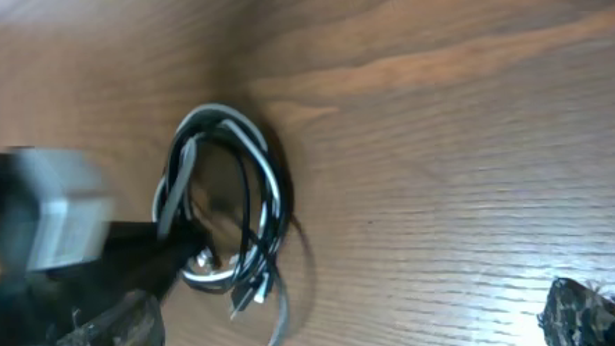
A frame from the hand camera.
At what distance from the camera does the surface at x=292, y=175 appear?
A. 17 cm B. 80 cm C. 47 cm D. 28 cm
D
What's the depth to the surface at x=83, y=225?
A. 22 cm B. 11 cm C. 5 cm D. 43 cm
A
i need the depth for the surface at x=429, y=330
A. 8 cm B. 14 cm C. 23 cm
C
which is nearer, the surface at x=108, y=17 or the surface at x=328, y=231
A. the surface at x=328, y=231 B. the surface at x=108, y=17
A
Please report the distance between the lens and the surface at x=165, y=313.
A. 155 cm B. 81 cm C. 299 cm D. 42 cm
D
